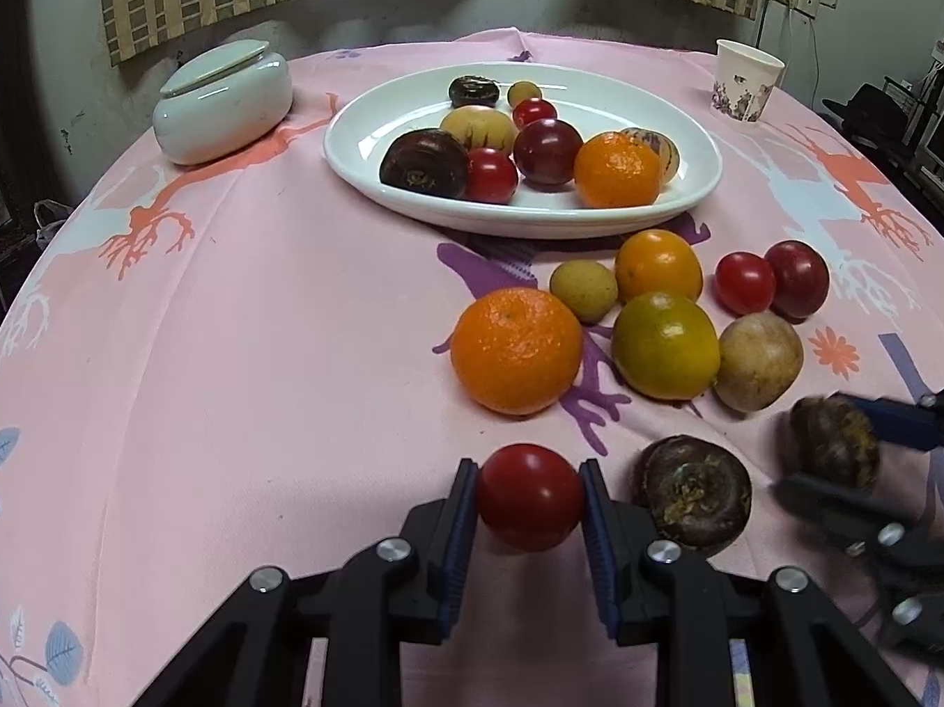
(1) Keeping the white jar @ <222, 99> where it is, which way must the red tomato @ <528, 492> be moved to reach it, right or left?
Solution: left
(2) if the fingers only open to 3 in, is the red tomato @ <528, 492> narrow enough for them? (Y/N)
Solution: Y.
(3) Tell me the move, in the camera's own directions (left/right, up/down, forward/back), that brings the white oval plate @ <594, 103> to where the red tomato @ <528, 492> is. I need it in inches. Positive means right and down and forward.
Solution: (-2.2, 9.8, -8.1)
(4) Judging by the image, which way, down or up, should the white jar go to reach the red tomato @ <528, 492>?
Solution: down
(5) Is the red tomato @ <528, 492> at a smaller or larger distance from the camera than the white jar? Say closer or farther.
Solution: closer
